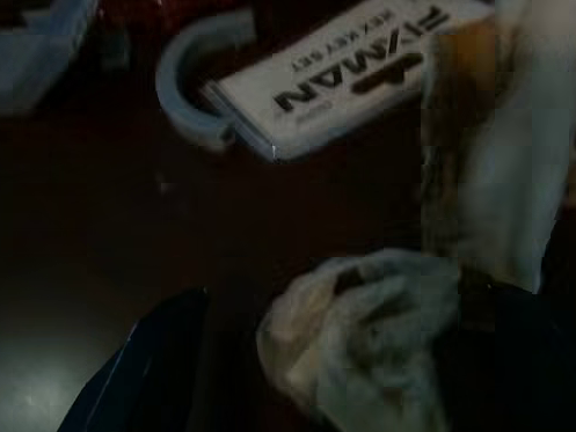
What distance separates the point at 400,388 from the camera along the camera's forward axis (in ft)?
0.27

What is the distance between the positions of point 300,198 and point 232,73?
0.06 metres

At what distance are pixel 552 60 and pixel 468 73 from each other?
0.056ft

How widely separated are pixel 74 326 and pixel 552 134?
0.13 m

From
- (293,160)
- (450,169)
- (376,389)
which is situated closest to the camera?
(376,389)

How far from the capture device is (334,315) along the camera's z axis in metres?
0.09

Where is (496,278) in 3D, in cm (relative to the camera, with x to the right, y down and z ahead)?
(4.8, 1.4, 10.5)

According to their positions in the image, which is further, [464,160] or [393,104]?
[393,104]

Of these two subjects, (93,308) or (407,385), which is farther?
(93,308)

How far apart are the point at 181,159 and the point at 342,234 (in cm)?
6.4

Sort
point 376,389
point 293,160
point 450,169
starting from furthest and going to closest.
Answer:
point 293,160 > point 450,169 > point 376,389

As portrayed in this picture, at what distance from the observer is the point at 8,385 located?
0.410 ft

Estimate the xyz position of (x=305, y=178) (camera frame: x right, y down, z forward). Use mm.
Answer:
(6, -12, 149)

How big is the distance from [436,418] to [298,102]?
0.372ft

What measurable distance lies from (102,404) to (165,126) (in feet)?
0.39

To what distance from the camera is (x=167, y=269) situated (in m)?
0.14

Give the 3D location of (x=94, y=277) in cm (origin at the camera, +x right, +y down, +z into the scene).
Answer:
(-5.7, 1.8, 14.0)

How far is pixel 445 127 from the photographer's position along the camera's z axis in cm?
10.8

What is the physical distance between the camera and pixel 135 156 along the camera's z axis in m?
0.17

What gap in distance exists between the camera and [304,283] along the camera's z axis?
0.10 metres

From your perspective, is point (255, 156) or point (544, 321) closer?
point (544, 321)

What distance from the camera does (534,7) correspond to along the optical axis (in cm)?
9.7

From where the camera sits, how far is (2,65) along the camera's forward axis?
0.20 meters
